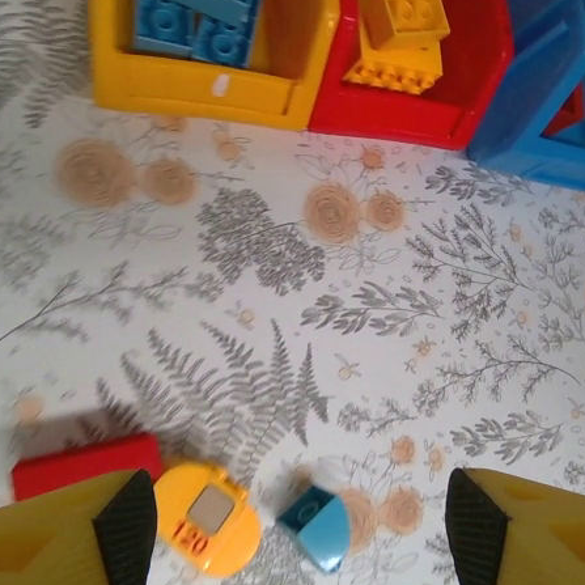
Question: In a Ken Burns effect going from the blue lego @ (x=317, y=521) to the light blue studded plastic brick @ (x=229, y=12), does the view drift left or right?
(A) left
(B) right
Answer: A

Question: Splitting the image with a vertical line between the blue lego @ (x=317, y=521) and the light blue studded plastic brick @ (x=229, y=12), is the blue lego @ (x=317, y=521) in the left or right part?
(A) right
(B) left
Answer: A

